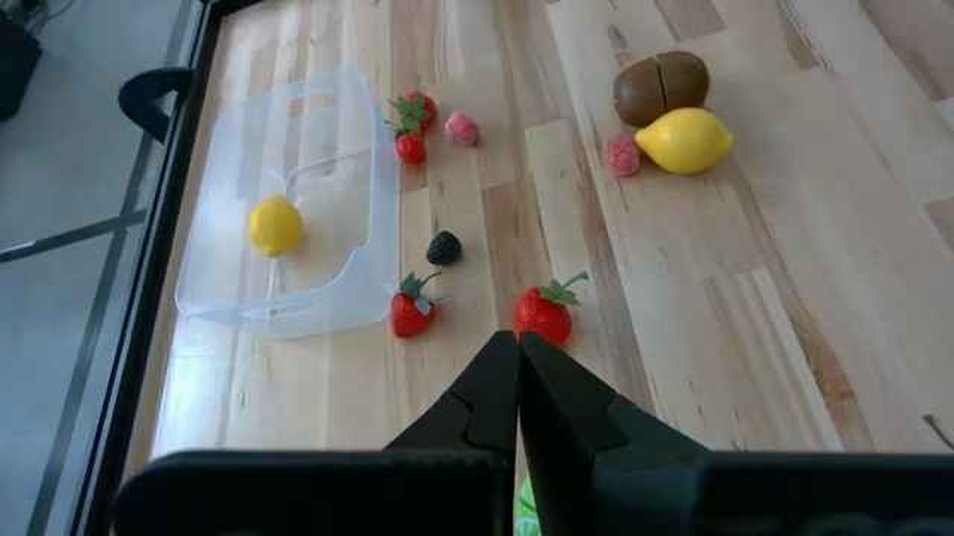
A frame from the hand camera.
If the wrist camera were remounted upside down, on which side of the kiwi @ (x=661, y=84) would the gripper show up in its photos, right or left?
Answer:
Right.
To push the kiwi @ (x=661, y=84) closer to the dark berry @ (x=444, y=250), which way in the camera image should the gripper shove it, right or left?
Answer:
Left.
